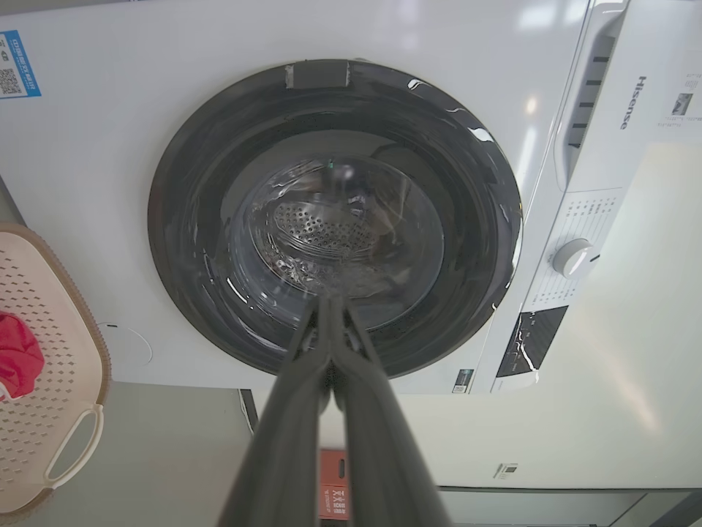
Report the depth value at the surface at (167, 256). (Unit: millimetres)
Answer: roughly 493 mm
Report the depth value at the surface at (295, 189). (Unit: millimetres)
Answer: roughly 508 mm
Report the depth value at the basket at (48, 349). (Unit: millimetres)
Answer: roughly 494 mm
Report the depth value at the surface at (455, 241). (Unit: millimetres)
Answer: roughly 497 mm
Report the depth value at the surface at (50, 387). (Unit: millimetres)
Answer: roughly 487 mm
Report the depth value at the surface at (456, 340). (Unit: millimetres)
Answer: roughly 562 mm
